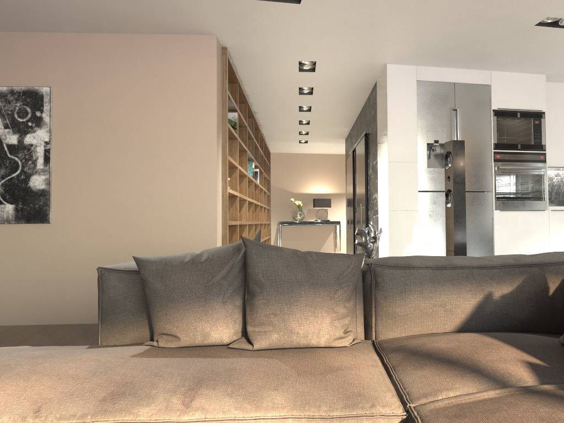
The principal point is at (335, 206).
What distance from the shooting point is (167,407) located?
1190 mm

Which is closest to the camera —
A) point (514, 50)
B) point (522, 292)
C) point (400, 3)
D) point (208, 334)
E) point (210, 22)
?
point (208, 334)

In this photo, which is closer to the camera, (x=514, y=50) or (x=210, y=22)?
(x=210, y=22)

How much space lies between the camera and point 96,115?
13.7 ft

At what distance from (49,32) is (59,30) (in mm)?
122

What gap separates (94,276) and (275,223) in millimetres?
7316

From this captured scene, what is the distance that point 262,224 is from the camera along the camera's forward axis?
9110 mm

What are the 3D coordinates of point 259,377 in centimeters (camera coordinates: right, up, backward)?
(-21, -47, -135)

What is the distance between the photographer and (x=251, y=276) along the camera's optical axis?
1.67m

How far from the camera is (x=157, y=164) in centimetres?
420

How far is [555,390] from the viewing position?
3.79ft

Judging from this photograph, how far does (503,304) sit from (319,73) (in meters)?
4.06

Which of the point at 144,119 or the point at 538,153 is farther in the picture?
the point at 538,153

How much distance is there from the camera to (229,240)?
543 cm

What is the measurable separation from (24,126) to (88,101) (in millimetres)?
561

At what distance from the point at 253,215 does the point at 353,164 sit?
1.90 m

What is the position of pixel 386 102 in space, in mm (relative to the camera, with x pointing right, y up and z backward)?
(539, 1096, -5106)

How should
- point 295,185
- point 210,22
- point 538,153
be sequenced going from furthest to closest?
point 295,185 > point 538,153 > point 210,22

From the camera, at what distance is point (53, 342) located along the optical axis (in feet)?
11.4

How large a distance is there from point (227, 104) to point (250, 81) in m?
1.26

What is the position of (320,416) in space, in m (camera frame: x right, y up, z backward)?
(-0.04, -0.51, -1.17)

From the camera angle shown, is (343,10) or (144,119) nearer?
(343,10)

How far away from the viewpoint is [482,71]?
17.5 feet
